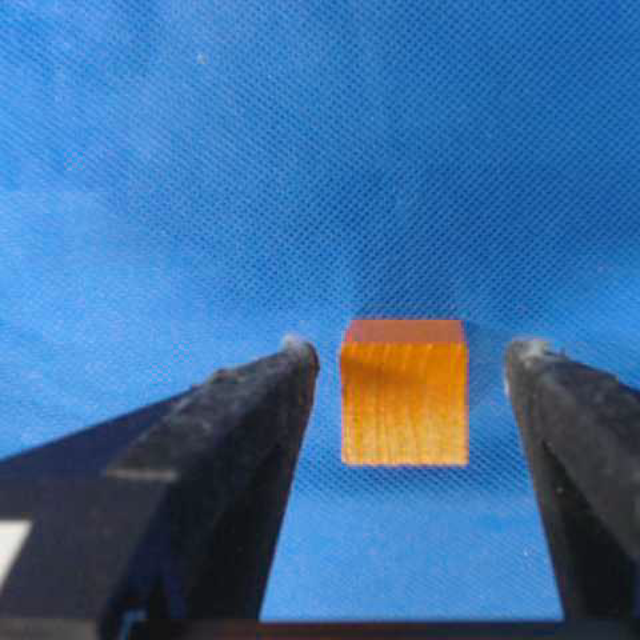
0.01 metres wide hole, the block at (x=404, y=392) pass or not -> no
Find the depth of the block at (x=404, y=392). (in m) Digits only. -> 0.17
